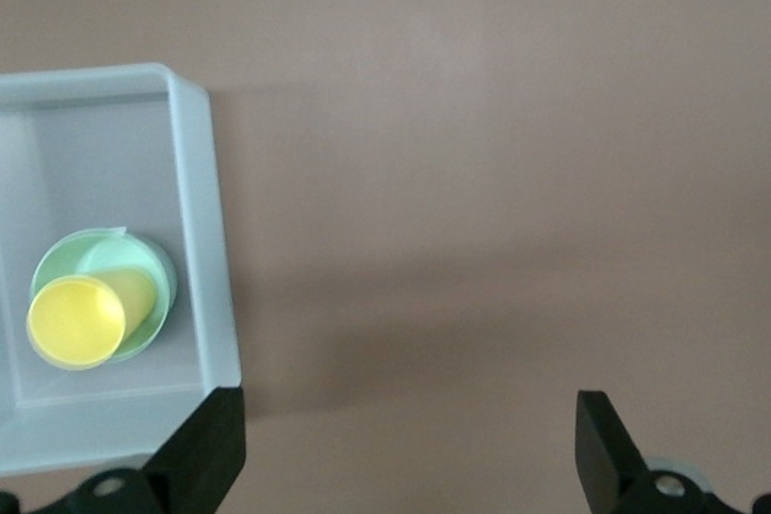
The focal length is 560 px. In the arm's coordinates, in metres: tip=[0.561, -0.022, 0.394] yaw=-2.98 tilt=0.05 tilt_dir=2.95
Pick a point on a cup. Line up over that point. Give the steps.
Cup: pixel (74, 323)
Spot straight below the gripper: (419, 206)
Error right in the picture ≈ -0.270 m
Error up in the picture ≈ -0.067 m
Picture right, in the arm's axes = (cos(yaw), sin(yaw)) = (cos(-2.98), sin(-2.98)) = (-0.987, -0.161)
Picture up, in the arm's axes = (-sin(yaw), cos(yaw)) = (0.161, -0.987)
Move = error right × picture right + error up × picture up = -0.270 × (-0.987, -0.161) + (-0.067) × (0.161, -0.987) = (0.256, 0.110) m
Target = tip + move = (0.561, -0.022) + (0.256, 0.110) = (0.817, 0.088) m
Length of the move = √(0.256² + 0.110²) = 0.279 m
Lined up before moving (within 0.02 m)? 0.279 ≥ 0.02, so no
